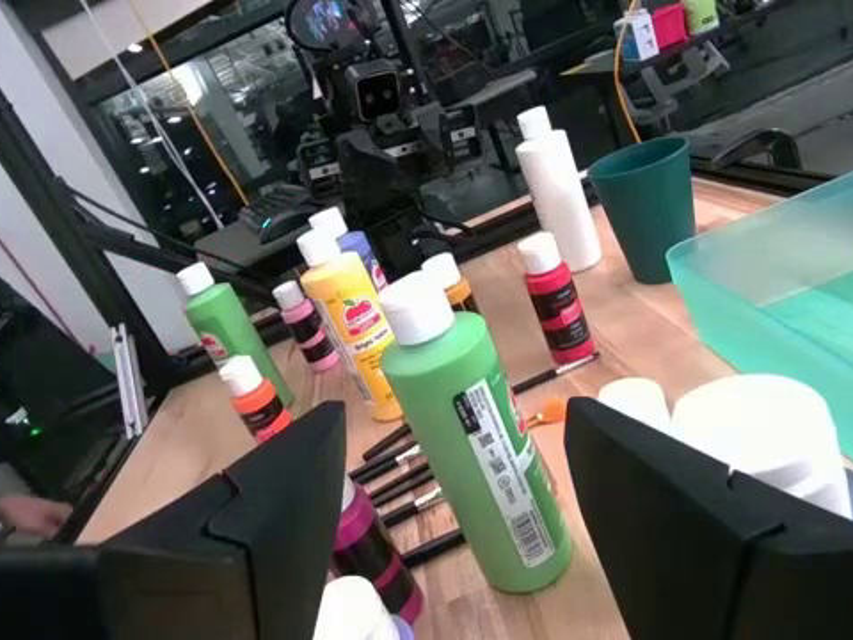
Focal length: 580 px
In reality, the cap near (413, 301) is 2.6 cm wide.
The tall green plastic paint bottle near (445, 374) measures 4.3 cm across.
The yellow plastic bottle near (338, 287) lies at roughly 42.9 cm from the camera.
